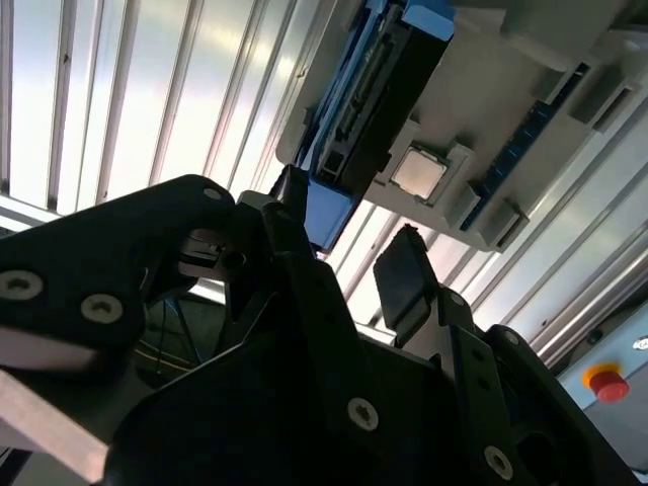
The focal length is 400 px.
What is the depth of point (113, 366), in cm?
6.2
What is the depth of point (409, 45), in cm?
13.6
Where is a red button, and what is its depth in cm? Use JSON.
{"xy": [609, 385], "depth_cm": 36.5}
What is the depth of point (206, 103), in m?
0.30
